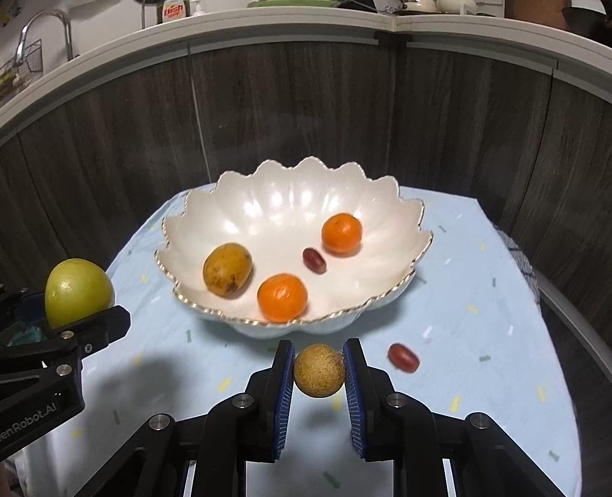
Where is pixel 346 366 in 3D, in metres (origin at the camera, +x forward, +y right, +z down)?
(0.097, 0.015, 0.044)

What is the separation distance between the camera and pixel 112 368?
0.210m

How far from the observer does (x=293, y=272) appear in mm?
300

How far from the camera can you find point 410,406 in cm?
6.5

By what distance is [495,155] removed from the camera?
1.232 feet

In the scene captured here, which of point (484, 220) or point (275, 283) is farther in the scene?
point (484, 220)

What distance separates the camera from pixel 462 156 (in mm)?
451

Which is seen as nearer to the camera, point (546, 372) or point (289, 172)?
point (546, 372)

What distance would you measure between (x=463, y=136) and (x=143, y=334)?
22.76 inches

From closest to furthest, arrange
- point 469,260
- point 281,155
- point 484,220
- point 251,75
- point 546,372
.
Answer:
point 546,372 < point 469,260 < point 484,220 < point 251,75 < point 281,155

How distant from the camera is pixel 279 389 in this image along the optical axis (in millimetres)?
78

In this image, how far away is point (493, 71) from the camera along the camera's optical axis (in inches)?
12.14

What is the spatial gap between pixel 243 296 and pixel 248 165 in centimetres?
37.3

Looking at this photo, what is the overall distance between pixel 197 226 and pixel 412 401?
31.2 centimetres

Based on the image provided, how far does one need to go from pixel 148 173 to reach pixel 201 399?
0.463 m

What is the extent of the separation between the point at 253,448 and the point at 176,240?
0.264m

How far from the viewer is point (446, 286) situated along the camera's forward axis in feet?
0.909

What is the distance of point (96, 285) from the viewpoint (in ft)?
0.386

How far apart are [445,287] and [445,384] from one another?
11.7 centimetres

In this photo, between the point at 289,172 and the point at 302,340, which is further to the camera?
the point at 289,172

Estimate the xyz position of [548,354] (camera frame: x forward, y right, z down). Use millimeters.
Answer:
(183, 242, 99)

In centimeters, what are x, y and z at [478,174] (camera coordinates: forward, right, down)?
(42.8, 31.0, -14.2)

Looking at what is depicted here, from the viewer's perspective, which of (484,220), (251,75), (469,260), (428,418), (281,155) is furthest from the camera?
(281,155)
